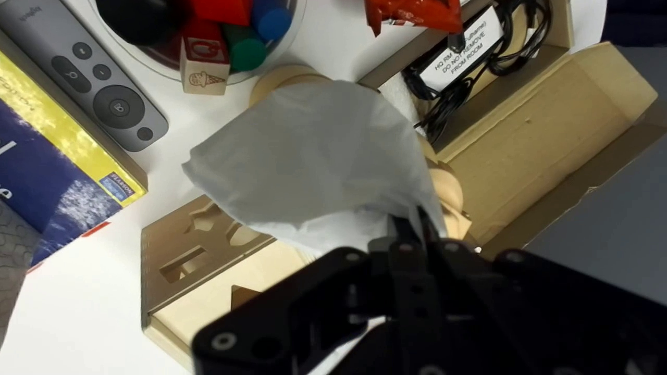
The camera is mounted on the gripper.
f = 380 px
Prompt: Please tell me the depth of point (2, 218) as seen from the camera. Measure in centimeters. Use a full sentence.
Response: The distance between the camera and point (2, 218) comes out to 28.1 cm.

Prompt: Estimate the true distance between point (61, 161) and point (52, 120). Measure in centimeters. Use a full sentence.
Response: The actual distance between point (61, 161) and point (52, 120) is close to 3.3 cm.

Prompt: As seen in the photo, which lies farther from the camera: point (468, 141) or point (61, 161)? Use a full sentence.
Response: Between point (468, 141) and point (61, 161), the greater distance from the camera belongs to point (468, 141).

Prompt: What is the depth value of point (338, 19) in centimeters? Tell me briefly.
Response: The camera sees point (338, 19) at a depth of 37.5 cm.

Prompt: Estimate the true distance between point (468, 141) and point (2, 218). Measure in centimeters. Tell me briefly.
Response: As the crow flies, point (468, 141) to point (2, 218) is 45.0 cm.

Prompt: Does point (431, 291) lie farther from the camera than point (52, 120)?
Response: no

